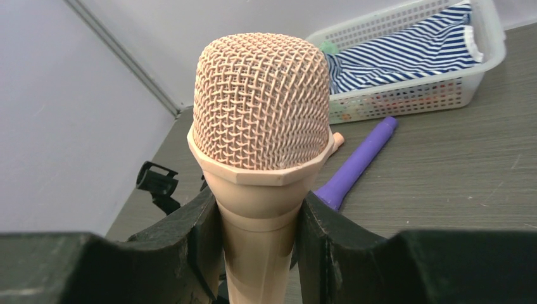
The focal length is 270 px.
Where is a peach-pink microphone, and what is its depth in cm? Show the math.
Location: (261, 139)
Opposite edges: (202, 168), (320, 168)
Span in the image = 320 − 202 = 118 px
Real span ≈ 3.8 cm
Depth = focal length × real span / span in the image = 270 × 3.8 / 118 = 8.7 cm
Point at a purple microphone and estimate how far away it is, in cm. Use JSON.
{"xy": [332, 192], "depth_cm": 43.3}
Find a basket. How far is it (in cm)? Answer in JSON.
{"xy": [439, 92], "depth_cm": 43.0}
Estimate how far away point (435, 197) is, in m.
0.394
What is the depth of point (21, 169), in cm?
65.8
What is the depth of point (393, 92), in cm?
44.6
